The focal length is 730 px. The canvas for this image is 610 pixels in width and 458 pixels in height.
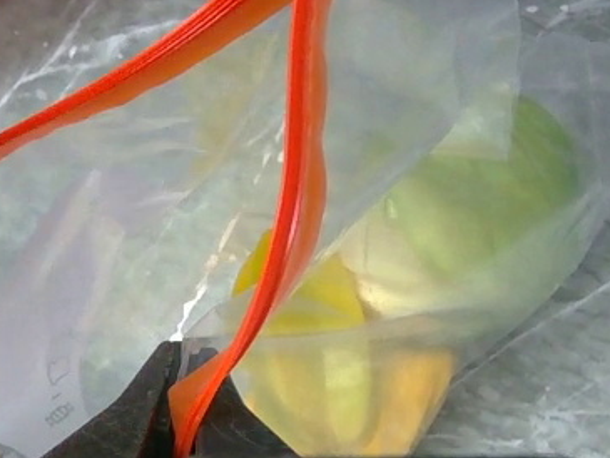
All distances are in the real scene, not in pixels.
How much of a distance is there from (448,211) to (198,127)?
180mm

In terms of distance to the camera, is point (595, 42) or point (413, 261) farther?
point (595, 42)

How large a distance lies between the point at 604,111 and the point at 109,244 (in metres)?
0.259

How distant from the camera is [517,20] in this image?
338 mm

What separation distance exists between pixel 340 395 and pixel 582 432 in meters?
0.142

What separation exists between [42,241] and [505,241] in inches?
10.85

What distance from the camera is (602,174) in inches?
13.06

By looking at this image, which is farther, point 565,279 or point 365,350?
point 565,279

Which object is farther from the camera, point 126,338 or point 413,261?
point 126,338

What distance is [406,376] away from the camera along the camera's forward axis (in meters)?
0.272

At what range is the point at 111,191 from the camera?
0.407 m

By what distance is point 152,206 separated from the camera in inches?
15.71

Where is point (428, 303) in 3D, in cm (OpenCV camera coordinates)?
(4.2, 2.6, 25.9)

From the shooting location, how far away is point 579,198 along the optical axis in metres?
0.311

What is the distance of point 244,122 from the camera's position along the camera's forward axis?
381 mm

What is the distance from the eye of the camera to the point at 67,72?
1.349 ft

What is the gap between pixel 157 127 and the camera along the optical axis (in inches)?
15.69

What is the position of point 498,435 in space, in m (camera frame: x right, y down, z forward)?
(0.090, 0.097, 0.349)

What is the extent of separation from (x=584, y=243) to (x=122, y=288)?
238mm

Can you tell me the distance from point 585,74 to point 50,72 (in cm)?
28.2

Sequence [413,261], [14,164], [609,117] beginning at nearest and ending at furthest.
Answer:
[413,261] → [609,117] → [14,164]

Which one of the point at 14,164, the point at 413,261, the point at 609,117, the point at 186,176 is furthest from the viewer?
the point at 14,164

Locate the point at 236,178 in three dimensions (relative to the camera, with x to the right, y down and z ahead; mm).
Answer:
(-37, -27, 384)
